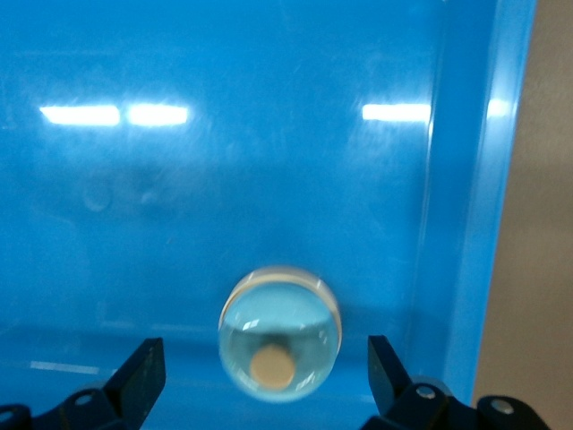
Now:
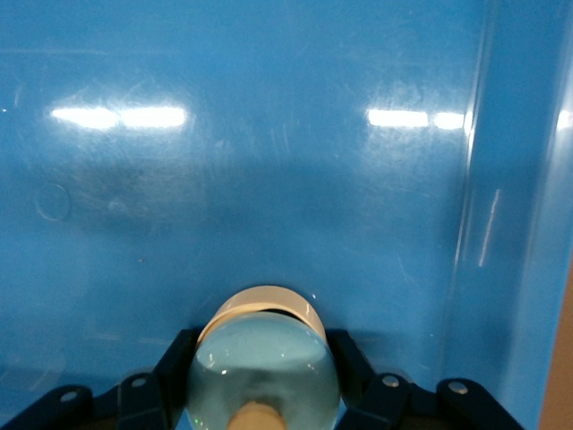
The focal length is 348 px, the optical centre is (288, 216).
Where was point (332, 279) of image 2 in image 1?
[323, 252]
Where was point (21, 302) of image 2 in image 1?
[72, 276]
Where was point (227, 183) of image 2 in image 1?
[238, 177]
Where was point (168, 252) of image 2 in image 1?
[191, 233]
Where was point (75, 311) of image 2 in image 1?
[116, 283]
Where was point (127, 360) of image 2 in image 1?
[159, 322]
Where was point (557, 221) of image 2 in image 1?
[489, 203]
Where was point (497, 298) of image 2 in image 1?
[449, 264]
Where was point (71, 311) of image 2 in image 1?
[112, 283]
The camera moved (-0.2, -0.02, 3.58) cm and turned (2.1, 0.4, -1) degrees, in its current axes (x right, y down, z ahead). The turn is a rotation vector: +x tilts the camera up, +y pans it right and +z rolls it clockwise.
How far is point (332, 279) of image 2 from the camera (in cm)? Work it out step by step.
Match in image 1: (323, 252)
Lens distortion: small
With the camera's turn undone = (323, 252) rotated by (-2.1, -0.4, 1) degrees = (320, 266)
Parallax in y = 266 - 279 = -13 px
Pixels from centre = 266 - 216 = 50 px
Depth = (focal length * move down - pixels from centre * move ahead) / parallax = (348 * (-0.02) - 50 * 3.58) / (-13) = (-6.96 - 179) / (-13) = -185.96 / (-13) = 14.3 cm
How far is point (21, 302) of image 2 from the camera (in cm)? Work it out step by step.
Match in image 1: (72, 276)
Lens distortion: small
With the camera's turn undone = (72, 276) rotated by (-2.1, -0.4, 1) degrees = (66, 286)
Parallax in x = 66 - 21 = 45 px
Pixels from centre = 66 - 288 = -222 px
Depth = (focal length * move right - pixels from centre * move ahead) / parallax = (348 * (-0.2) - (-222) * 3.58) / 45 = (-69.6 - (-794.76)) / 45 = 725.16 / 45 = 16.1 cm
